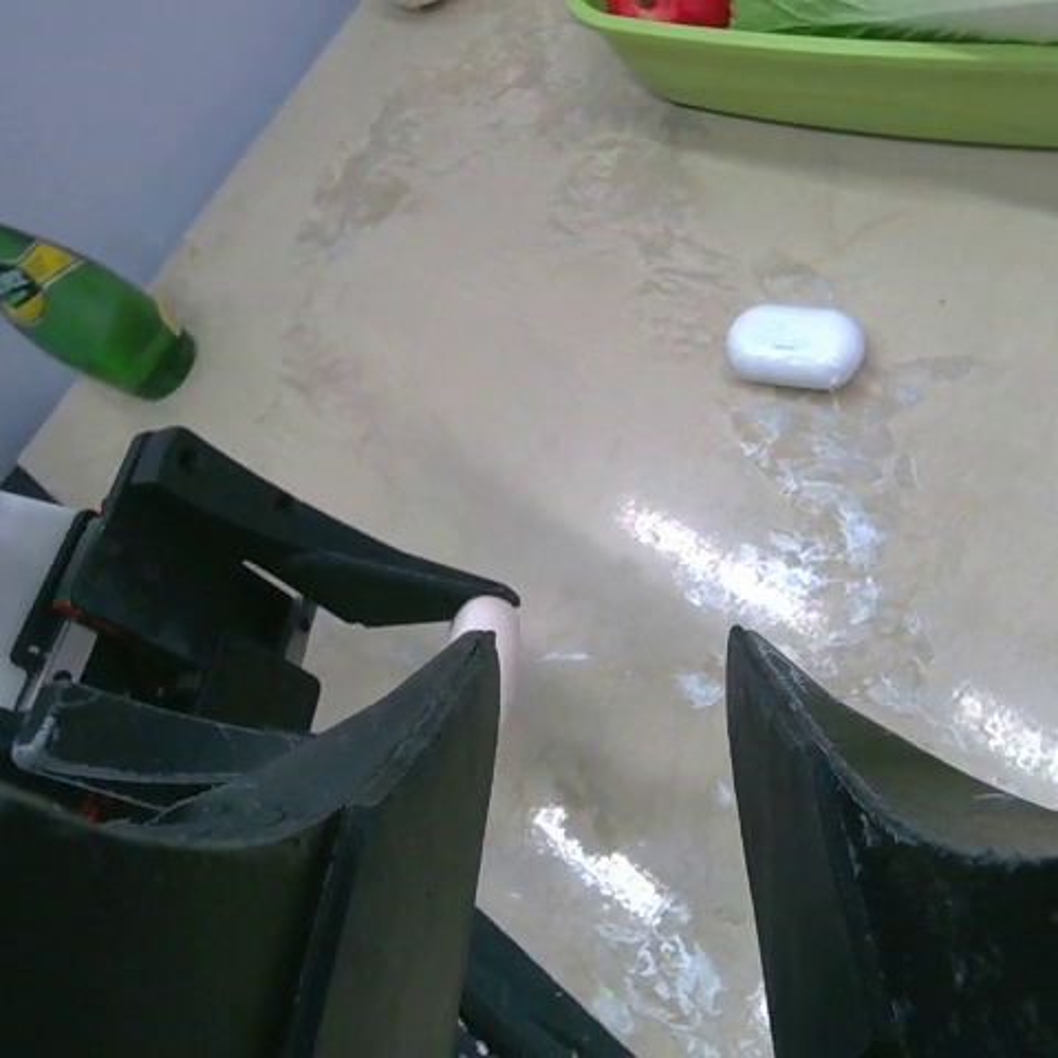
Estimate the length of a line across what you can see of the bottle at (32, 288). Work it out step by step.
Physical span ≈ 5.4 cm
Opposite edges: (13, 325), (56, 245)
Apparent span = sqrt((56 - 13)^2 + (325 - 245)^2) = 91 px
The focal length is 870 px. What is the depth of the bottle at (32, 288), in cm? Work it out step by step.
Depth = focal length * physical span / apparent span = 870 * 5.4 / 91 = 51.6 cm
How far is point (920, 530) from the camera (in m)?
0.383
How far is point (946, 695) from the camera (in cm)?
35.6
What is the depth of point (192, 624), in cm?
26.7
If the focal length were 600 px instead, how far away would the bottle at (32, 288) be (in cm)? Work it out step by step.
Depth = focal length * physical span / apparent span = 600 * 5.4 / 91 = 35.6 cm
